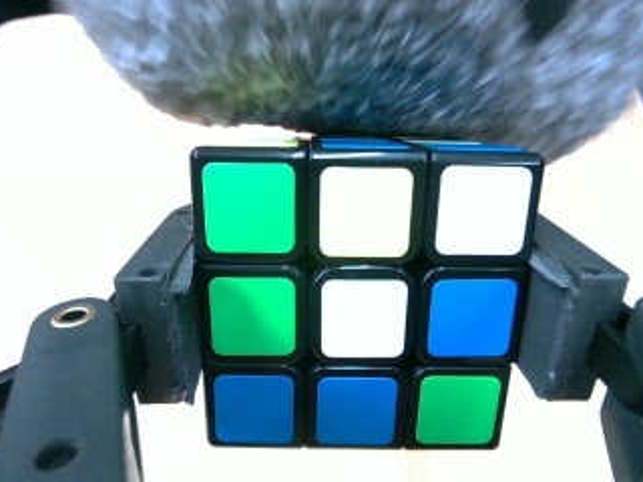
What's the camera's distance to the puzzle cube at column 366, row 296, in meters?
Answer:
0.083 m.
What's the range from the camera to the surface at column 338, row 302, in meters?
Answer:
0.084 m.
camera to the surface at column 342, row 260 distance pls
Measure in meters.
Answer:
0.083 m.
